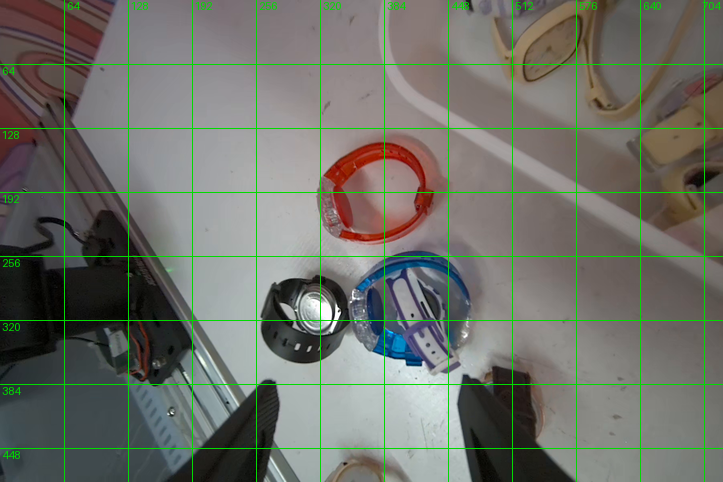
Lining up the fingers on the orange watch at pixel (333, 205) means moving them 2.8 centimetres left and 2.8 centimetres up.
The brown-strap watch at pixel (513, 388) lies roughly 9.8 centimetres from the fingertips.
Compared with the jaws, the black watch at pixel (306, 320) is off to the left.
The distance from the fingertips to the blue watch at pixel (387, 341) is 8.0 centimetres.
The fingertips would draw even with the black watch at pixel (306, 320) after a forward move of 8.8 centimetres.
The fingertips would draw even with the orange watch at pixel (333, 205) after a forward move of 10.6 centimetres.
